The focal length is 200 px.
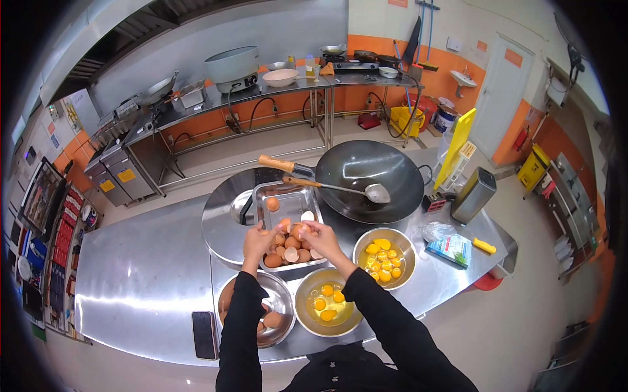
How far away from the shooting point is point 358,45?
1.648 m

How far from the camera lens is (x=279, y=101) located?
2241 mm

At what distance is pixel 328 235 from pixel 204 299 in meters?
0.476

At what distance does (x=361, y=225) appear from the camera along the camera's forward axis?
0.677 metres

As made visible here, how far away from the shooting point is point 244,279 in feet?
1.305

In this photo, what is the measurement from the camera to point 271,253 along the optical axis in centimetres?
57.2

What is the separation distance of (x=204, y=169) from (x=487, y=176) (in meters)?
2.476

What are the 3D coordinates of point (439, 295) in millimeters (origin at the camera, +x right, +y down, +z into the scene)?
(417, 307, 525)

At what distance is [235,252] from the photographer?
0.624 meters

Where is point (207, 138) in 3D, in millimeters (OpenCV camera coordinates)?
(-1420, -865, 2326)

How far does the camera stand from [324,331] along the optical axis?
1.523 feet

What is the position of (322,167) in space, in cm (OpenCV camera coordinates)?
(3.2, -13.1, 74.3)

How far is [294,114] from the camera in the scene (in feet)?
7.811

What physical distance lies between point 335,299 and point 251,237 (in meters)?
0.303

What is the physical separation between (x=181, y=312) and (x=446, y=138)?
4.301 ft

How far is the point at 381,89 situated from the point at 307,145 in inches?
52.83

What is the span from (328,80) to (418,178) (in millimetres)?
1333

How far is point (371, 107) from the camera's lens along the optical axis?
97.43 inches
